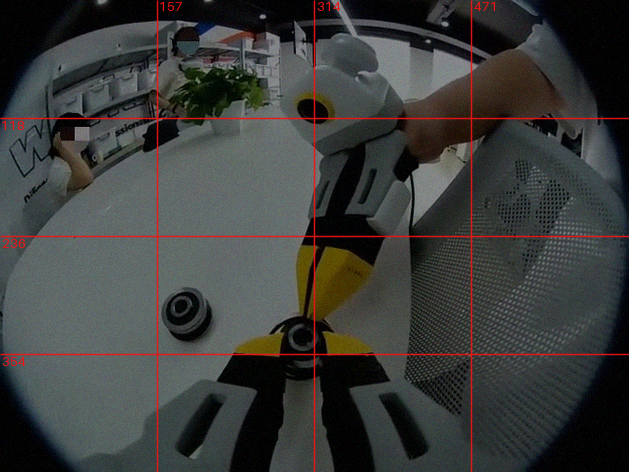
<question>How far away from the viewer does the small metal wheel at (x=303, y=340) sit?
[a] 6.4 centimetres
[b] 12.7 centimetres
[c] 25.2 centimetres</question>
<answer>b</answer>
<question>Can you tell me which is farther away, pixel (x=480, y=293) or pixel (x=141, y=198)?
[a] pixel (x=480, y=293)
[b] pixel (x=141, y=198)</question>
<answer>b</answer>
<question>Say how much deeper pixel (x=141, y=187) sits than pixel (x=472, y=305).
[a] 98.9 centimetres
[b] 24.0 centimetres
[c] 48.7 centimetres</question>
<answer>b</answer>
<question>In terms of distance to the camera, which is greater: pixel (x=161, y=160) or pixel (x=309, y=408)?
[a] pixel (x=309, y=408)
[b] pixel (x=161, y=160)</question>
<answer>b</answer>
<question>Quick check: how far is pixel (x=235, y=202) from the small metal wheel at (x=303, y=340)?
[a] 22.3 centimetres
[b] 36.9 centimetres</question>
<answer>a</answer>
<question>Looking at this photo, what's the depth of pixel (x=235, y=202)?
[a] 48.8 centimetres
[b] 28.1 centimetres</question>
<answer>b</answer>
